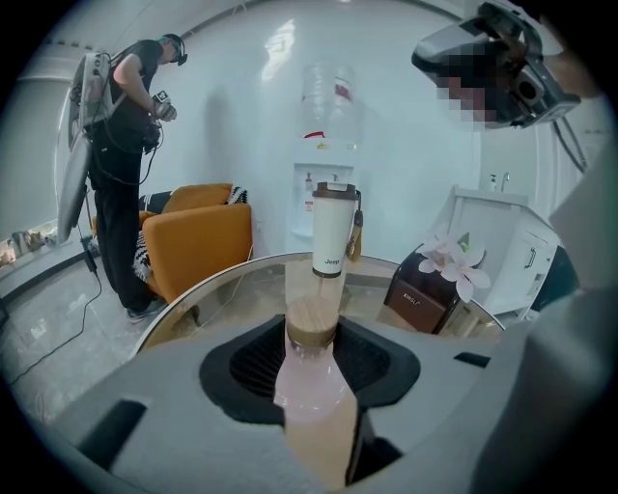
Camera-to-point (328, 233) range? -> 266 mm.
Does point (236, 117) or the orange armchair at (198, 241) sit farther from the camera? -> Point (236, 117).
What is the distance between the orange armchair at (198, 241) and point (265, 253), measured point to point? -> 550 mm.
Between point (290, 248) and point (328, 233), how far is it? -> 434 mm.
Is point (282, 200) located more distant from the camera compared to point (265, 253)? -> No.
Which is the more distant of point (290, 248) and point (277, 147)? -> Point (277, 147).
